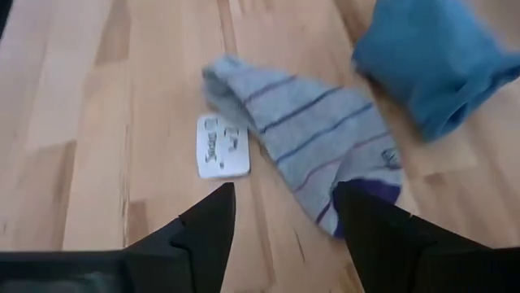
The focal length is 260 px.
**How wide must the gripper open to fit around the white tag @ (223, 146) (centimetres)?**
3.7 cm

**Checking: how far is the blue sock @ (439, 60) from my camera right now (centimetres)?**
14.4 cm

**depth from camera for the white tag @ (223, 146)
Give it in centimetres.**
18.3 cm

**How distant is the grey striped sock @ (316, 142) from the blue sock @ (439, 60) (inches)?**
3.2 in

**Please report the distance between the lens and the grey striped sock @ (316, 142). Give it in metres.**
0.161 m

